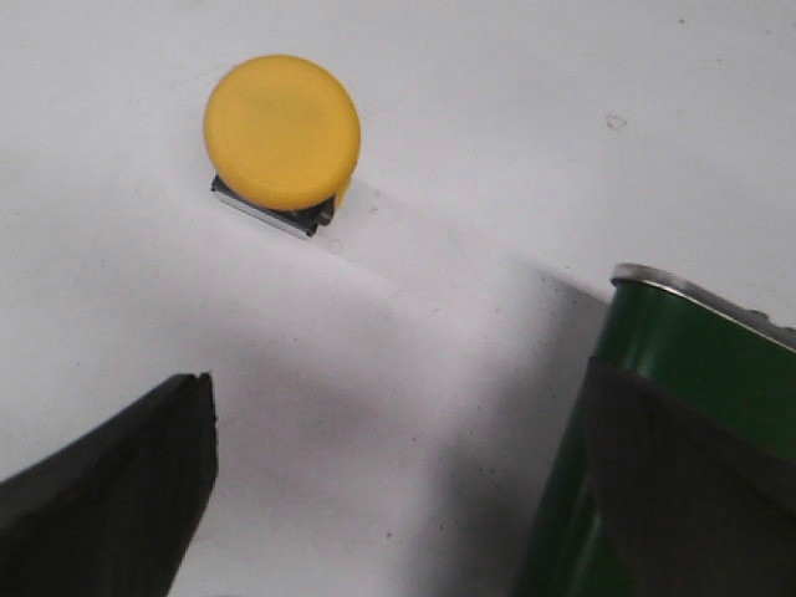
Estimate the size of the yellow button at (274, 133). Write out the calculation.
Real size ~ 3.8 cm
Edges: (204, 133), (360, 133)
Size in the image = 360 - 204 = 156 px
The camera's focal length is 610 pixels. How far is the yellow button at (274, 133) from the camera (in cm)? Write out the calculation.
Distance from the camera = focal length * real size / size in the image = 610 * 3.8 / 156 = 14.9 cm
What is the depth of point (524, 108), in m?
0.246
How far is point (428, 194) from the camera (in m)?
0.235
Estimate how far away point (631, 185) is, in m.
0.253
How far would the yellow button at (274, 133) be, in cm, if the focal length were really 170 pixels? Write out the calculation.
Distance from the camera = focal length * real size / size in the image = 170 * 3.8 / 156 = 4.1 cm
